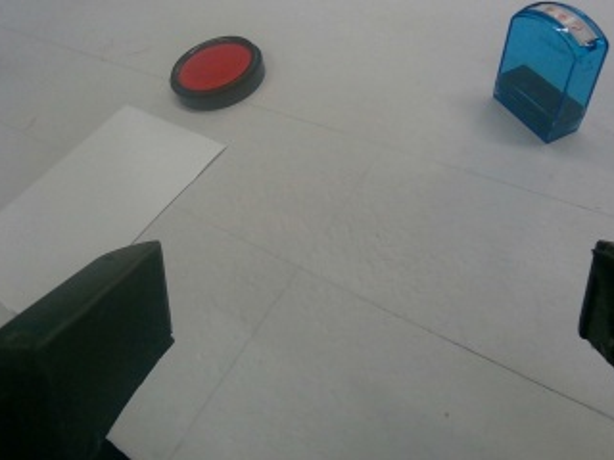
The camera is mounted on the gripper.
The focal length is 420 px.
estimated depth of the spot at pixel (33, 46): 16.1 in
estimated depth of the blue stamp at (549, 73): 7.9 in
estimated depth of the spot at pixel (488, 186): 8.4 in
